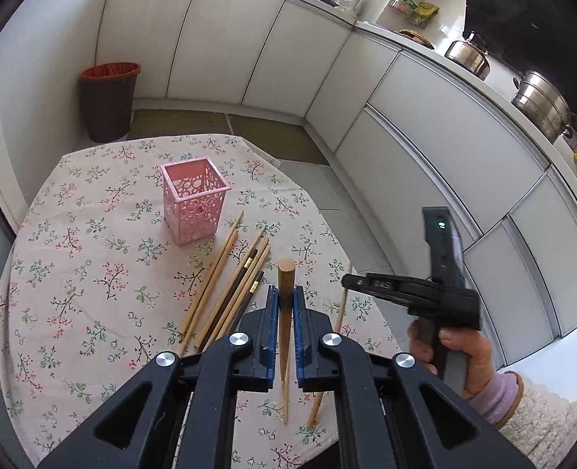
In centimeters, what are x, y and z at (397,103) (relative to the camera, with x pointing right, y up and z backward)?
(43.7, 52.3, -76.6)

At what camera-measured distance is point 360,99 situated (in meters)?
0.935

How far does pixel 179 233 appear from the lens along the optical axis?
1.018ft

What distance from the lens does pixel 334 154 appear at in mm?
1147

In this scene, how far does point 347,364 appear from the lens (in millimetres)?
64

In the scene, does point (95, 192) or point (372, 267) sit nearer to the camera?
point (95, 192)

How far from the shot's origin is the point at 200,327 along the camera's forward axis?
275 mm

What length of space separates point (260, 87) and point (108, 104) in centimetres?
77.0

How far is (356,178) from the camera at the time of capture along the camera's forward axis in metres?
1.027

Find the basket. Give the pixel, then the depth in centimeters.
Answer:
(194,199), 27.6 centimeters

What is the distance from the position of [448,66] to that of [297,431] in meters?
1.040

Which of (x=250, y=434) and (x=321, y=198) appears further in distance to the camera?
(x=321, y=198)

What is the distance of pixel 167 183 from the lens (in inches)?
10.76

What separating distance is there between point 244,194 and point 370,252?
65.0 centimetres

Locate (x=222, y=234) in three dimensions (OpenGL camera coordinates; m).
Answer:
(-0.109, -0.001, -0.378)

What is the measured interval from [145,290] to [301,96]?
4.232ft

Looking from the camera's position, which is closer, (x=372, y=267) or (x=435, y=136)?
(x=435, y=136)

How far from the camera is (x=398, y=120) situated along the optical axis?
0.778m
